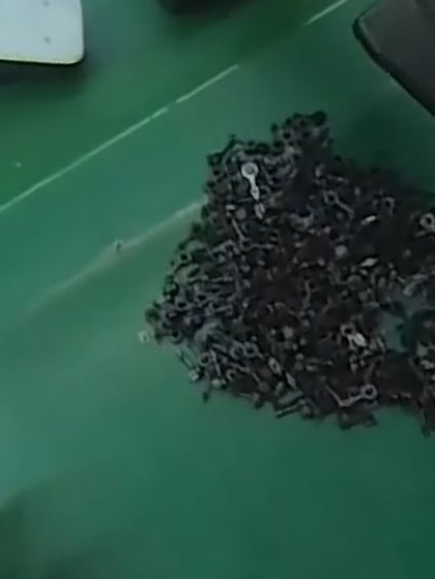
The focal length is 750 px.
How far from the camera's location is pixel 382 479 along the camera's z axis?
345 mm

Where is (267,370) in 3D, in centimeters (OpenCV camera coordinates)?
(2.3, 3.8, 34.5)

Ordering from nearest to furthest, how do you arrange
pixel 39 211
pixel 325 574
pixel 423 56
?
pixel 423 56, pixel 325 574, pixel 39 211

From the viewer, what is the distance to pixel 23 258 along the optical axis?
0.368 m

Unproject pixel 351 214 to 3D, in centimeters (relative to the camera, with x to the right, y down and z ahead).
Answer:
(6.4, -3.6, 37.0)

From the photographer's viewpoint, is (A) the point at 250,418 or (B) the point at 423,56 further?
(A) the point at 250,418

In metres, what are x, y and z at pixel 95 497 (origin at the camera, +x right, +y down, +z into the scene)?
(-0.057, 0.098, 0.340)

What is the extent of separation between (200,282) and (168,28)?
0.143m

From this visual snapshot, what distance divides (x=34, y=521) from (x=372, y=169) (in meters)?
0.237

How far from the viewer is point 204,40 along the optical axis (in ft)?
1.345

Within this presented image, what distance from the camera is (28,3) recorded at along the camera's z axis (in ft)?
1.212

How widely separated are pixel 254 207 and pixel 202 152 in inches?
1.70

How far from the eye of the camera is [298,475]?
0.346 m

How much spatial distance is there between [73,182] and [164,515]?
0.568 ft

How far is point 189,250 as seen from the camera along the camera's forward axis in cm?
36.4

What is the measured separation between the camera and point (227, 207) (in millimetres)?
365

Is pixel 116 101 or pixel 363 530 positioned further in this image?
pixel 116 101

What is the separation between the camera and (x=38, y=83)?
394 mm

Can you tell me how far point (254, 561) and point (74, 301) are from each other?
5.92 inches

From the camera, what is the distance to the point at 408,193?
0.377m

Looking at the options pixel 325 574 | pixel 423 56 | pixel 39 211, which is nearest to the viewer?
pixel 423 56

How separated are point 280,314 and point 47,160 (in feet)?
0.478

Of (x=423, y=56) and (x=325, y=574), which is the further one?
(x=325, y=574)
